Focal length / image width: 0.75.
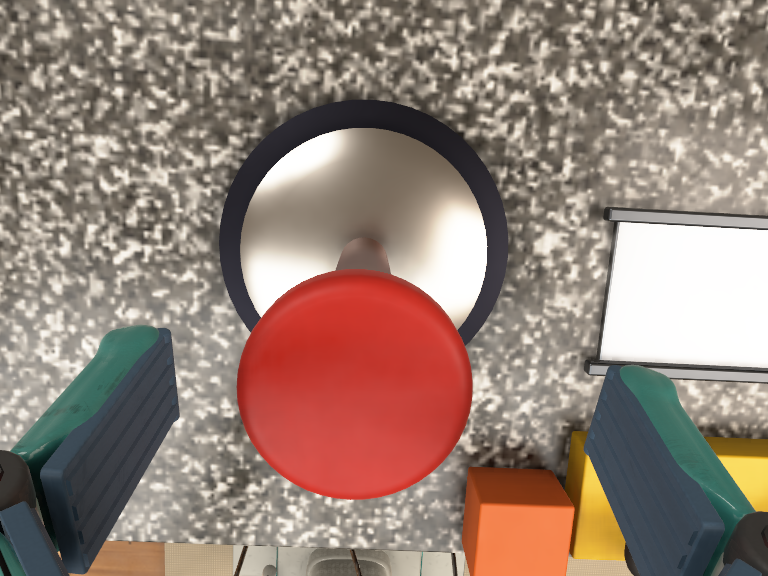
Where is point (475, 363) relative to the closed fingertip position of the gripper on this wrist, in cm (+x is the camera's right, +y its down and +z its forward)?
(6.1, 2.8, 25.9)

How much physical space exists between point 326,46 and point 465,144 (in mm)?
103

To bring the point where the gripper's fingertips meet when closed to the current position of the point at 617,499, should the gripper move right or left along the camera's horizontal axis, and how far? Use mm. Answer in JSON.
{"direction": "right", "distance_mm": 47}

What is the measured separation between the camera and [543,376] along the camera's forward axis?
39.7 cm

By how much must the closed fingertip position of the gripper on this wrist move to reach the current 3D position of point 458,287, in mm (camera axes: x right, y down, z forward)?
(43, -23, 205)

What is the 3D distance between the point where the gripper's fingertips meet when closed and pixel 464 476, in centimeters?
30.2

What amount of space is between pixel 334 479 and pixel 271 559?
126.6cm

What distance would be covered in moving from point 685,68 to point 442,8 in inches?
6.11

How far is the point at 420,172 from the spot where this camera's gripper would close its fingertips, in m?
0.211

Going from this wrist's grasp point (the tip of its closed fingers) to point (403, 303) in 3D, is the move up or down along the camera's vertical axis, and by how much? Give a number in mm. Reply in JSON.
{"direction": "up", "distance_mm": 20}

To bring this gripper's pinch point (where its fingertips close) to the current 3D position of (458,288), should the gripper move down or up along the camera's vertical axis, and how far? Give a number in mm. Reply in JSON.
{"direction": "up", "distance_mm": 23}

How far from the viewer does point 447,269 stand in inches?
13.22

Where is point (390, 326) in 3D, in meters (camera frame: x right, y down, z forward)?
(0.001, 0.008, 0.122)

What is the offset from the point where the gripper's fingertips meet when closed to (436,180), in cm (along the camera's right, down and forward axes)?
(2.9, -8.4, 19.3)

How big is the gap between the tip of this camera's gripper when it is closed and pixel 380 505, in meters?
0.307

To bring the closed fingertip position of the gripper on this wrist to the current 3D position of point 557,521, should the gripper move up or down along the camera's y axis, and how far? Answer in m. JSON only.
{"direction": "down", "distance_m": 0.123}

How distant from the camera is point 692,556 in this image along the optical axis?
93 millimetres

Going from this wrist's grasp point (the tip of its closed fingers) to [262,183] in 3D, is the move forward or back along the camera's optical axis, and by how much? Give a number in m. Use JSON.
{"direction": "forward", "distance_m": 0.195}

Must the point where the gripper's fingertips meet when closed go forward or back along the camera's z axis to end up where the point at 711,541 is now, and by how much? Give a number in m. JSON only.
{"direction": "back", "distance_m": 0.043}

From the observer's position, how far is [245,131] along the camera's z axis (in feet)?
1.184
